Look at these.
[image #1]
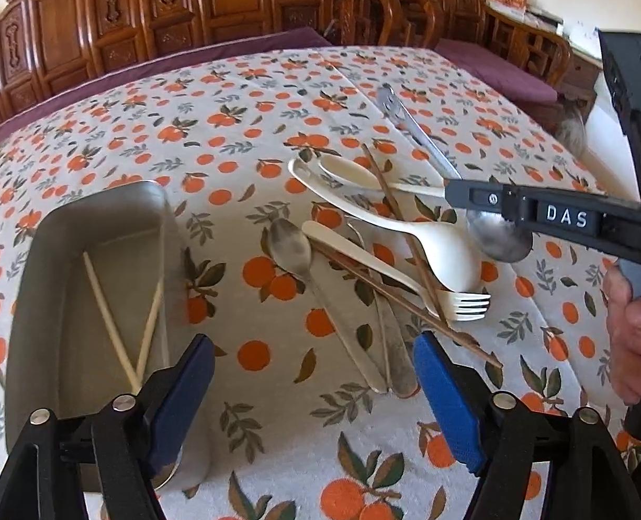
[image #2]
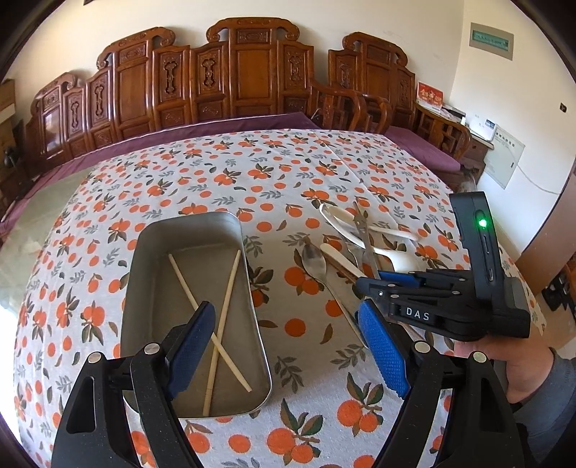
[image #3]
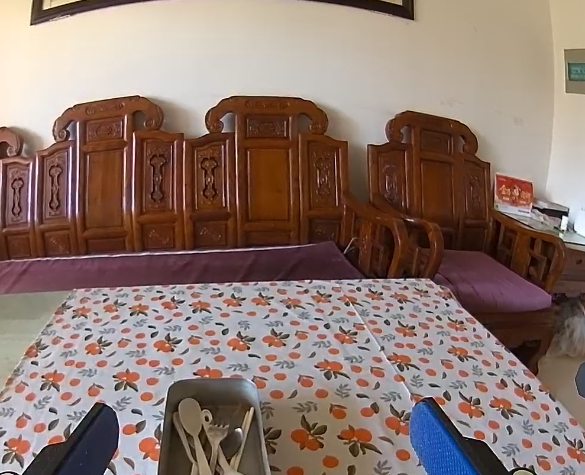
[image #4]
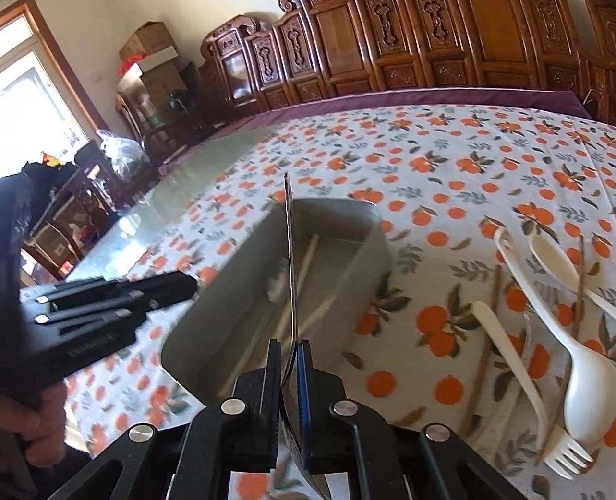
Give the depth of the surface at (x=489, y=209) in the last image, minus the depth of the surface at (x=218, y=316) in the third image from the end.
2.2 inches
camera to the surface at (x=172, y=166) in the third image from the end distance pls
approx. 17.1 inches
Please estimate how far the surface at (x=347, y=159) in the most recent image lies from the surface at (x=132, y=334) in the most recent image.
approx. 16.3 inches
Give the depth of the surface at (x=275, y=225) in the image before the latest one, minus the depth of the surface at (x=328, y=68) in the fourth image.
12.6 inches
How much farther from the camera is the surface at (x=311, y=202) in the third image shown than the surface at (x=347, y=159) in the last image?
44.1 inches
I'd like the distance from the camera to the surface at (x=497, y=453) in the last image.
approx. 4.7 inches
